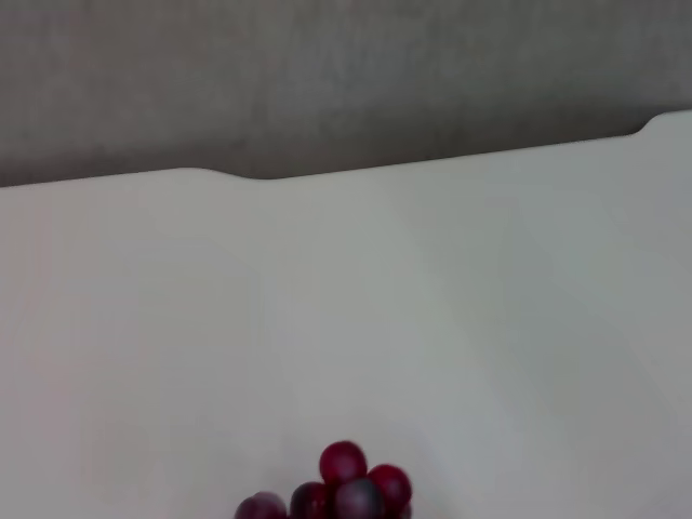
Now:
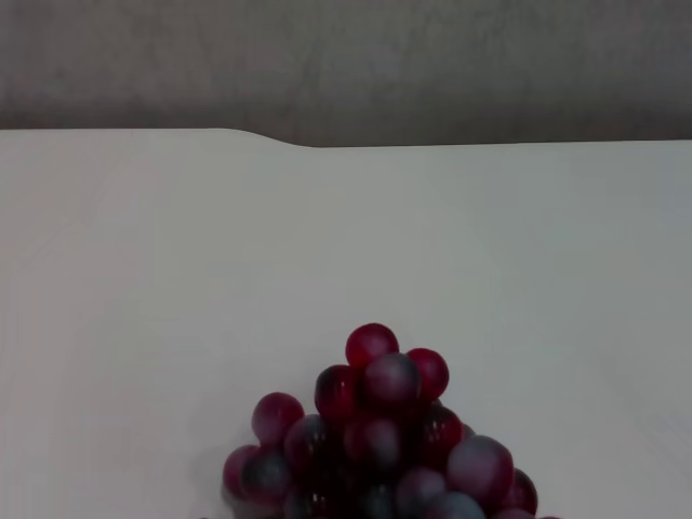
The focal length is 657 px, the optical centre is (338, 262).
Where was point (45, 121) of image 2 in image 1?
[16, 176]
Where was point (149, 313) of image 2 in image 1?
[130, 368]
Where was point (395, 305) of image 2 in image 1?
[345, 337]
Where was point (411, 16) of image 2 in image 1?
[347, 51]
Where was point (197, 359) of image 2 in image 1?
[175, 408]
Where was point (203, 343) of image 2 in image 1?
[179, 392]
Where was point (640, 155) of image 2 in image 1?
[568, 157]
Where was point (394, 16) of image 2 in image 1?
[331, 53]
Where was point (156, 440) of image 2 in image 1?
[146, 487]
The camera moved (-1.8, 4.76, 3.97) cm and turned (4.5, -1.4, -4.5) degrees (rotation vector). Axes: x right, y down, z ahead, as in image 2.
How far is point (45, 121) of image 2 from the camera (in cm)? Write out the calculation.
Same point in image 1: (16, 176)
Lens distortion: small
Without the rotation = (16, 176) rotated by (-4.5, 1.4, 4.5) degrees = (44, 205)
Disparity in y = 205 - 121 = 84 px
Pixels from centre = 205 - 262 = -57 px
Depth = (focal length · move down - pixels from centre · move ahead) / disparity = (657 · 4.76 - (-57) · 3.97) / 84 = (3127.32 - (-226.29)) / 84 = 3353.61 / 84 = 39.9 cm
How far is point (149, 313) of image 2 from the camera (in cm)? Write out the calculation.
Same point in image 1: (130, 368)
Lens distortion: small
Without the rotation = (130, 368) rotated by (-4.5, 1.4, 4.5) degrees = (135, 404)
Disparity in y = 404 - 313 = 91 px
Pixels from centre = 404 - 262 = 142 px
Depth = (focal length · move down - pixels from centre · move ahead) / disparity = (657 · 4.76 - 142 · 3.97) / 91 = (3127.32 - 563.74) / 91 = 2563.58 / 91 = 28.2 cm
